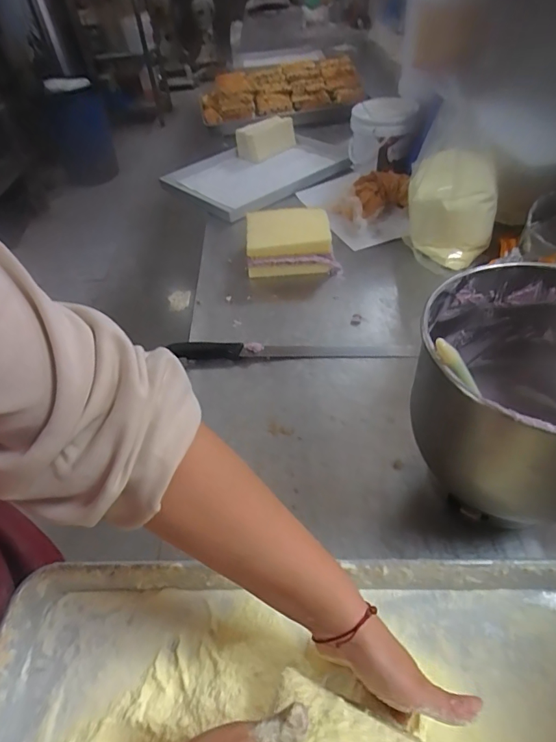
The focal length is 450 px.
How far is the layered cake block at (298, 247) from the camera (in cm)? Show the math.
Opposite edges: (246, 243), (332, 243)
Real size ≈ 15.8 cm
Apparent size = 332 - 246 = 86 px
Depth = focal length · real size / apparent size = 450 · 15.8 / 86 = 82.7 cm
